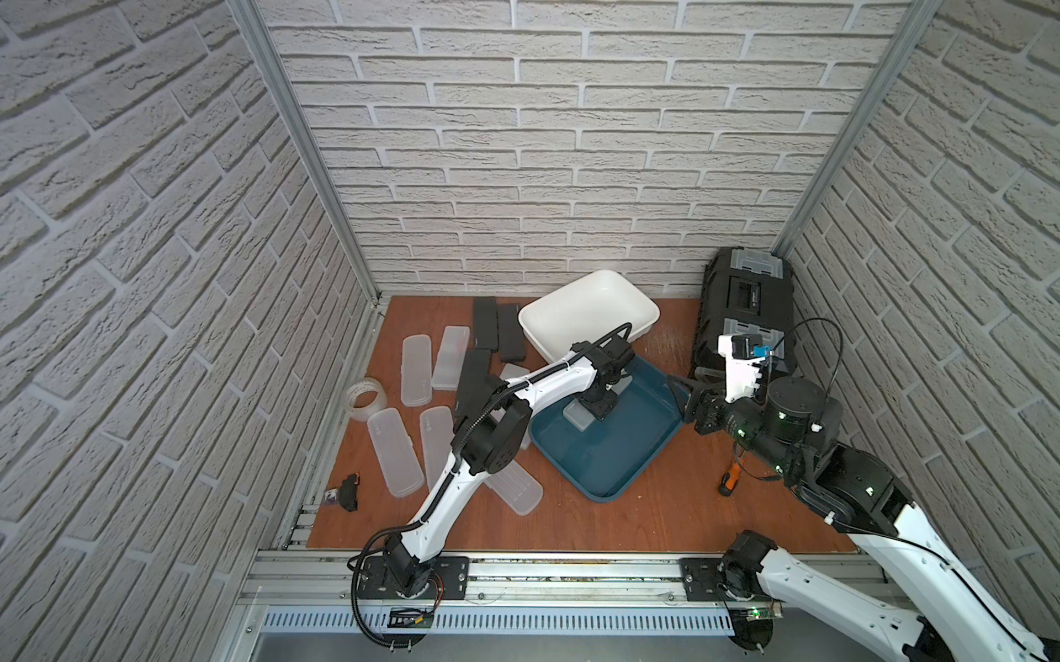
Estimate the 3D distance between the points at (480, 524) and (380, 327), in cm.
63.1
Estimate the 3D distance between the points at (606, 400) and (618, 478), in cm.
16.8
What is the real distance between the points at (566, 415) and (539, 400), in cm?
35.7
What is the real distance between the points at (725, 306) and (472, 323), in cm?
67.3
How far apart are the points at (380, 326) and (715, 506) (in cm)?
98.0
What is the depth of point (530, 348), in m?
1.096
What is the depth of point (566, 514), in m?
0.837
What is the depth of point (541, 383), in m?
0.635
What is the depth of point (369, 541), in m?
0.713
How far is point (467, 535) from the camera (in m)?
0.811
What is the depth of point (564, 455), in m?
1.118
